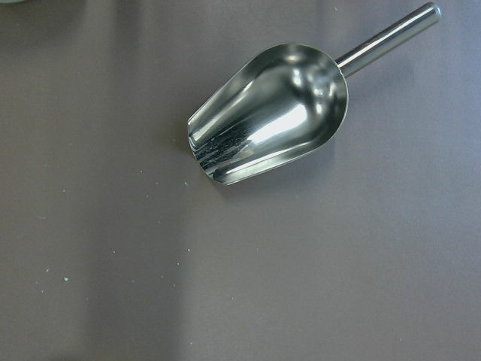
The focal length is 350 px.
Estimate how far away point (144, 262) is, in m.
0.328
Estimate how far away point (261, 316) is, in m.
0.328
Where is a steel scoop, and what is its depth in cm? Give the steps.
Position in the image: (281, 107)
Edge pixels: (286, 43), (343, 118)
Apparent size = sqrt((343 - 286)^2 + (118 - 43)^2) = 94 px
Actual size: about 8.0 cm
Depth = focal length * actual size / apparent size = 350 * 8.0 / 94 = 29.8 cm
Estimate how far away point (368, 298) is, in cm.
33.1
